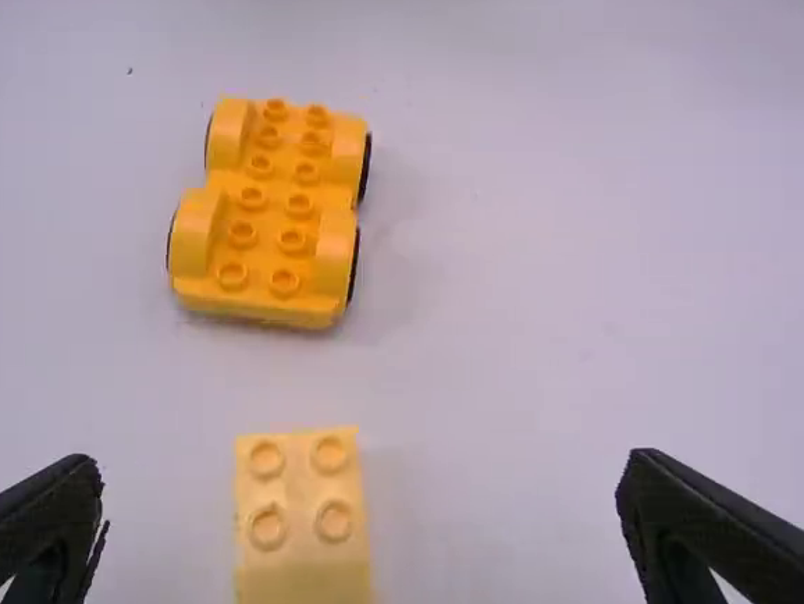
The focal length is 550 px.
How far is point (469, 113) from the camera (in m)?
0.266
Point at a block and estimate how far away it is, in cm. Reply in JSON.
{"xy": [301, 521], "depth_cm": 13.1}
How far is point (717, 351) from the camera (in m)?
0.204
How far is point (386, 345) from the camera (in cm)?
18.7
